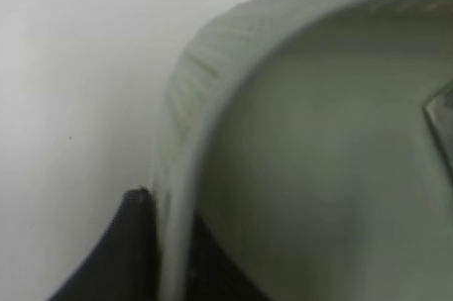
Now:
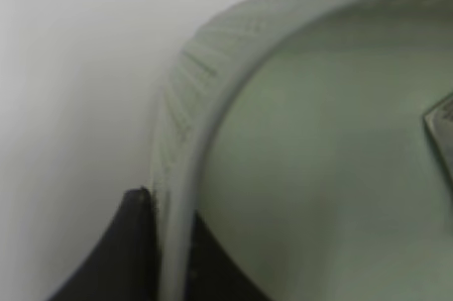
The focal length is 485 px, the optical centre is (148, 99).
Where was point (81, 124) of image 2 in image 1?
[129, 144]
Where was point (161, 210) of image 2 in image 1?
on the gripper
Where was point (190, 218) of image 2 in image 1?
on the gripper
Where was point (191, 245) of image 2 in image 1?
on the gripper
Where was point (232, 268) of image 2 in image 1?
on the gripper
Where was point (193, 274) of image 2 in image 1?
on the gripper
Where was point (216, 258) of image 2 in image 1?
on the gripper
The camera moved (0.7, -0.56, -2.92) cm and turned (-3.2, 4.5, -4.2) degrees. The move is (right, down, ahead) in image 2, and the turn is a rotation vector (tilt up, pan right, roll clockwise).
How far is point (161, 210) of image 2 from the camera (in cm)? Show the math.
Match in image 1: it moves with the camera, so can't triangulate
Depth by eye ~ 10.7 cm
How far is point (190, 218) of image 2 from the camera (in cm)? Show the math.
Match in image 1: it moves with the camera, so can't triangulate
Depth by eye ~ 10.2 cm
